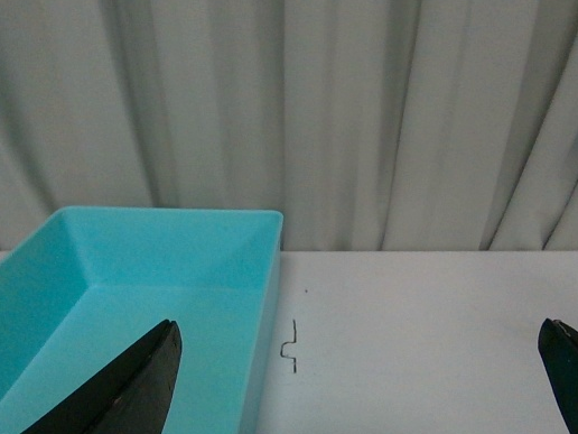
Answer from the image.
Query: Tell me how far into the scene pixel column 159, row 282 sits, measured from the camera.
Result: 526 mm
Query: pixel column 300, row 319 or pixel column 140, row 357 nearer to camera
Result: Pixel column 140, row 357
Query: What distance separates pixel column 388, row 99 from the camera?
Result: 476 mm
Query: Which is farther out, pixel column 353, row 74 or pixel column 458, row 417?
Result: Pixel column 353, row 74
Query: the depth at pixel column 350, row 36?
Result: 433 mm
